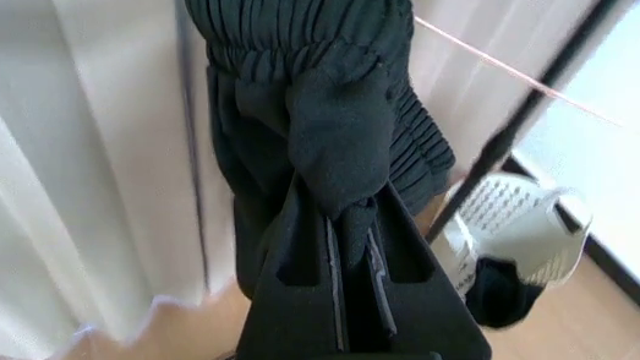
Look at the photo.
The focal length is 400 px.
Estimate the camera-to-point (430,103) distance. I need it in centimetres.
about 93.1 cm
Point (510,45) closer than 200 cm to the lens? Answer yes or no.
yes
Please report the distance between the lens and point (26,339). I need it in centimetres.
about 82.0 cm
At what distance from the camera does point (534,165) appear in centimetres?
about 155.3 cm
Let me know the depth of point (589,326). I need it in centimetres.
about 132.8 cm
